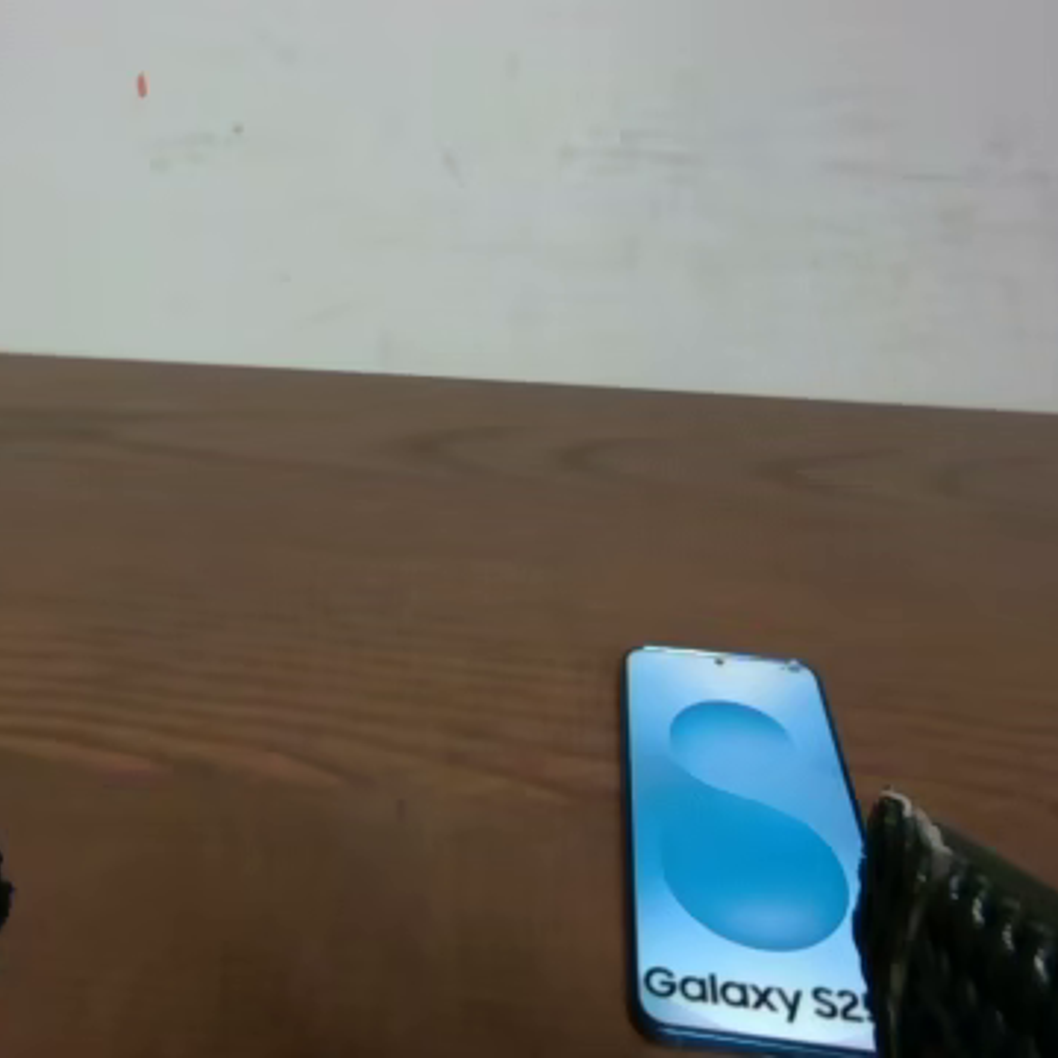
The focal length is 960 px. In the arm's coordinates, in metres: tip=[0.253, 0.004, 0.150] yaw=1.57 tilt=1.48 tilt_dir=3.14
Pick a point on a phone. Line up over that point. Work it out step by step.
Phone: pixel (742, 803)
Going straight down, the gripper lands: below the image
Error right in the image ≈ 0.103 m
Error up in the image ≈ 0.154 m
Image right, in the arm's axes = (cos(yaw), sin(yaw)) = (cos(1.57), sin(1.57)) = (0.001, 1.000)
Image up, in the arm's axes = (-sin(yaw), cos(yaw)) = (-1.000, 0.001)
Move = error right × image right + error up × image up = 0.103 × (0.001, 1.000) + 0.154 × (-1.000, 0.001) = (-0.154, 0.103) m
New position = tip + move = (0.253, 0.004) + (-0.154, 0.103) = (0.099, 0.107) m
Distance to move = √((-0.154)² + 0.103²) = 0.185 m
Lined up before moving (within 0.02 m)? 0.185 ≥ 0.02, so no
